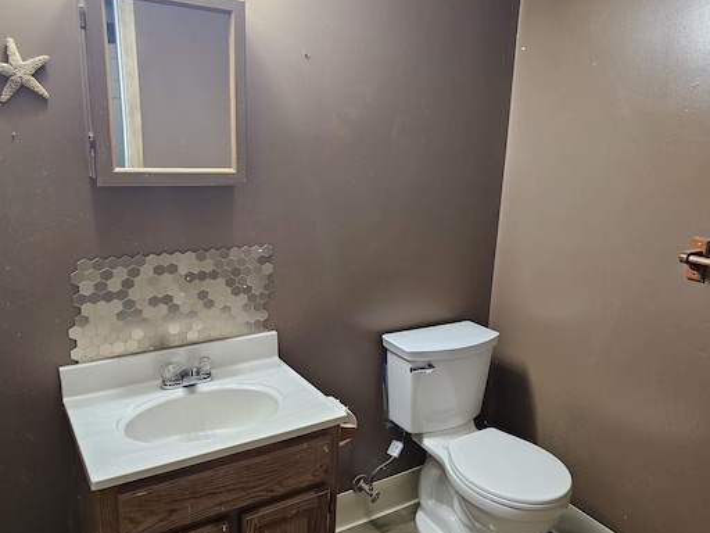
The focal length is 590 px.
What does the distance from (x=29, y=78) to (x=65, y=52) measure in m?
0.11

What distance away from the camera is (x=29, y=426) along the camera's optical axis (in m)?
1.60

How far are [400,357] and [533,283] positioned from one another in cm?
61

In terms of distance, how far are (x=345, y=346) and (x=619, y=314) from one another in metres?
0.94

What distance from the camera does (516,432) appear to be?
239cm

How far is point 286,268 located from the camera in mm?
1904

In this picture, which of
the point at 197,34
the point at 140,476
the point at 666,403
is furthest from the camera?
the point at 666,403

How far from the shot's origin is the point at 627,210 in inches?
74.5

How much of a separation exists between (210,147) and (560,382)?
1.50 meters

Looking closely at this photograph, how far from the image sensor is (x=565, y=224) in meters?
2.10

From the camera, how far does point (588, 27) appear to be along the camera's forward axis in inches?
77.4

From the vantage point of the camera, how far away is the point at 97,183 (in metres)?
1.49

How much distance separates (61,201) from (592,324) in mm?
1711

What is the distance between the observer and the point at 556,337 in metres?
2.17

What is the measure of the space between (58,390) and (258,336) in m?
0.58

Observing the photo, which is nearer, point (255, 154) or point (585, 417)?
point (255, 154)

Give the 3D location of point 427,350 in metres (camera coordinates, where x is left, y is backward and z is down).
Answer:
(-0.25, -2.02, 0.29)

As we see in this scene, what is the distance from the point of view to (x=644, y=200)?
1840mm

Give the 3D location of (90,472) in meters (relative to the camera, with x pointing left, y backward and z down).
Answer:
(0.55, -1.23, 0.43)

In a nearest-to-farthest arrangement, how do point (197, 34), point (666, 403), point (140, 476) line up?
point (140, 476)
point (197, 34)
point (666, 403)

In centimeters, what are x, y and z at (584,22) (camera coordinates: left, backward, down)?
(-77, -198, -82)

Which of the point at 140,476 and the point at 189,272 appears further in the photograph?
the point at 189,272
